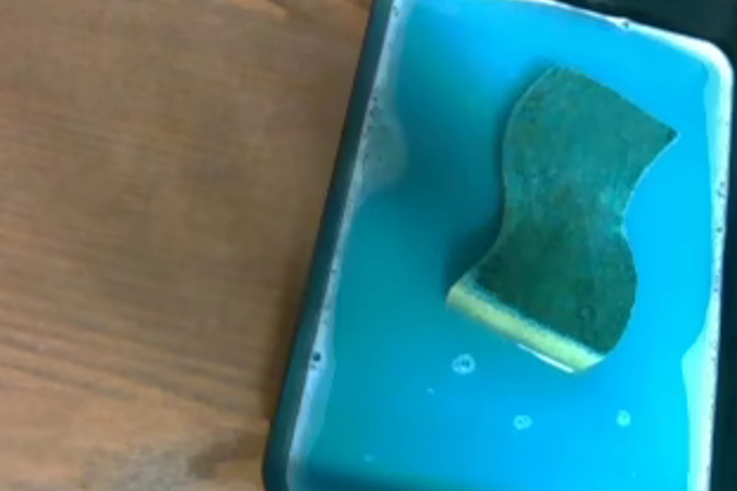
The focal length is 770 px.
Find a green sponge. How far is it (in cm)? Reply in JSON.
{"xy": [550, 283], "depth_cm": 30.6}
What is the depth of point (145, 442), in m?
0.289
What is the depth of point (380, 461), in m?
0.301
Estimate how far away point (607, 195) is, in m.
0.327
